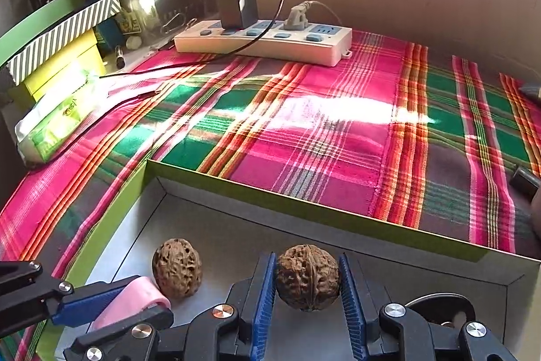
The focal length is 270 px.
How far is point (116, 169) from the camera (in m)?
0.200
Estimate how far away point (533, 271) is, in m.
0.102
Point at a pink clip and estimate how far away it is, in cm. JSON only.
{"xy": [140, 294], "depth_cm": 10.9}
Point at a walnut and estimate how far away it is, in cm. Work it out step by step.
Position in the image: (307, 274)
Edges: (307, 244), (307, 311)
Apparent size = 311 - 244 = 67 px
Physical size ~ 2.8 cm
Distance from the camera = focal length * physical size / apparent size = 270 * 2.8 / 67 = 11.3 cm
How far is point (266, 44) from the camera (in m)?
0.291
